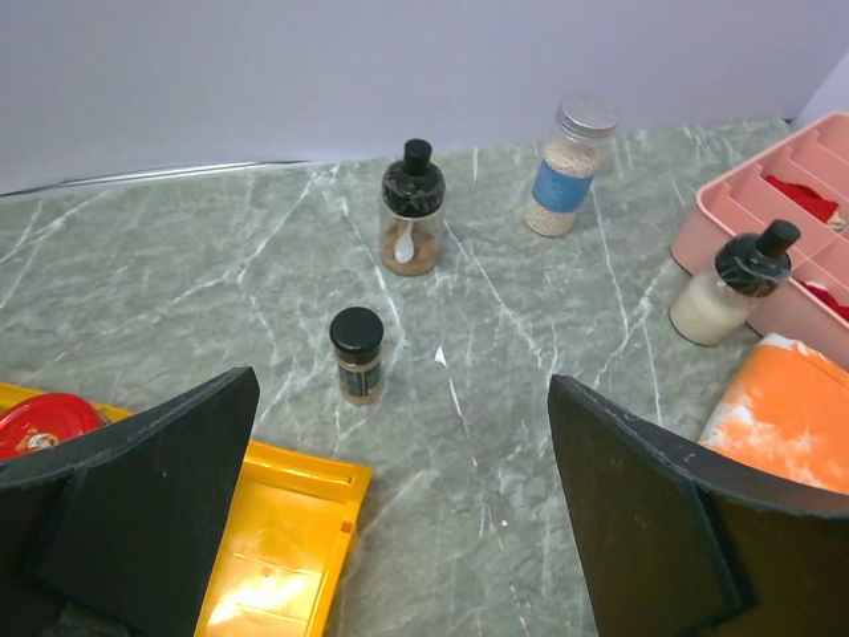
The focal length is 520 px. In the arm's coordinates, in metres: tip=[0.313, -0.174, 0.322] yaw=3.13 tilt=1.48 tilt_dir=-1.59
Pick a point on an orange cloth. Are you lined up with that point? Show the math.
Orange cloth: at (779, 421)
Spot straight below the gripper: (378, 567)
Error right in the picture ~ 0.339 m
Error up in the picture ~ 0.117 m
Picture right, in the arm's axes = (cos(yaw), sin(yaw)) = (cos(3.13), sin(3.13)) = (-1.000, 0.012)
Picture up, in the arm's axes = (-sin(yaw), cos(yaw)) = (-0.012, -1.000)
Move = error right * picture right + error up * picture up = 0.339 * (-1.000, 0.012) + 0.117 * (-0.012, -1.000) = (-0.340, -0.113) m
New position = tip + move = (0.313, -0.174) + (-0.340, -0.113) = (-0.027, -0.287) m
Distance to move = sqrt((-0.340)**2 + (-0.113)**2) = 0.358 m
Lined up (within 0.02 m)? 0.358 >= 0.02, so no
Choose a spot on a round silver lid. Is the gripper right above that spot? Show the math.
Round silver lid: at (585, 116)
Spot straight below the gripper: (378, 567)
Error right in the picture ~ 0.165 m
Error up in the picture ~ 0.362 m
Picture right, in the arm's axes = (cos(yaw), sin(yaw)) = (cos(3.13), sin(3.13)) = (-1.000, 0.012)
Picture up, in the arm's axes = (-sin(yaw), cos(yaw)) = (-0.012, -1.000)
Move = error right * picture right + error up * picture up = 0.165 * (-1.000, 0.012) + 0.362 * (-0.012, -1.000) = (-0.169, -0.360) m
New position = tip + move = (0.313, -0.174) + (-0.169, -0.360) = (0.144, -0.534) m
Distance to move = sqrt((-0.169)**2 + (-0.360)**2) = 0.398 m
Lined up (within 0.02 m)? 0.398 >= 0.02, so no
